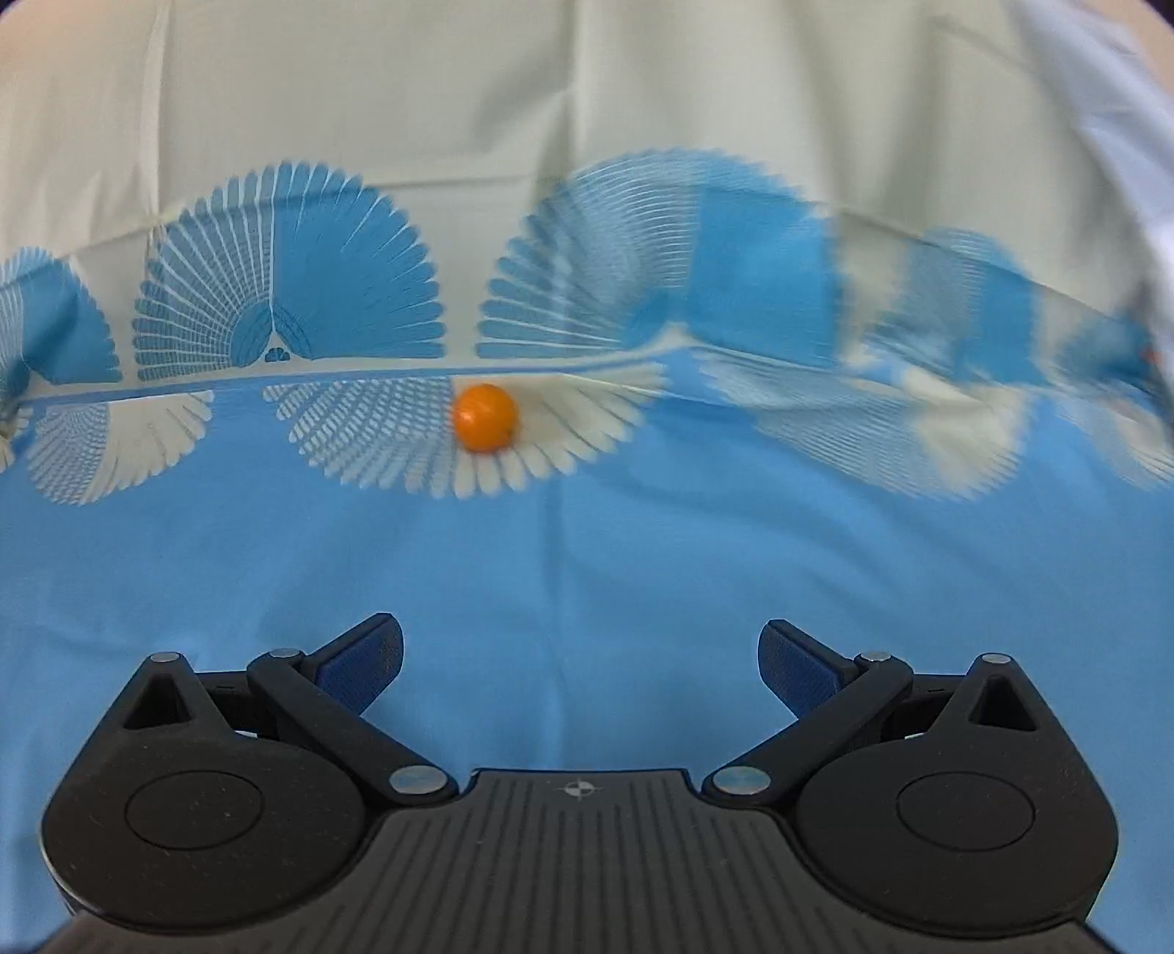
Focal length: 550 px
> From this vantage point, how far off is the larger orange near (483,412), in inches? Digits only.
11.4
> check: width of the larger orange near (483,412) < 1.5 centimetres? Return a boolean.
False
